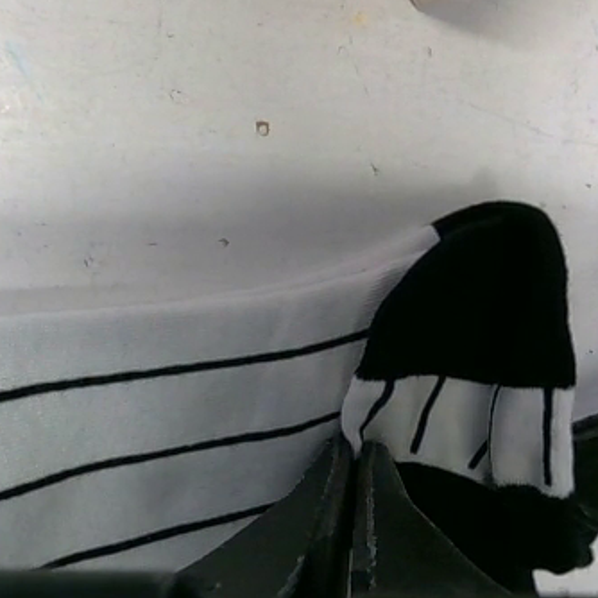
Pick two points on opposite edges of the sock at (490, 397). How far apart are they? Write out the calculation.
Physical span ≈ 5.3 cm
Opposite edges: (343, 412), (574, 389)
Span in the image = √((574 − 343)² + (412 − 389)²) = 232 px
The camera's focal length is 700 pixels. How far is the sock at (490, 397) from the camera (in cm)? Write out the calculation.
Distance = focal length × physical span ÷ span in the image = 700 × 5.3 ÷ 232 = 16.0 cm
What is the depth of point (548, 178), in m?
0.17
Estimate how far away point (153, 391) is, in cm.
13.0
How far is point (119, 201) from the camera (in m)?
0.12
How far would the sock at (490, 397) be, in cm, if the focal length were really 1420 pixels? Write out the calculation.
Distance = focal length × physical span ÷ span in the image = 1420 × 5.3 ÷ 232 = 32.4 cm
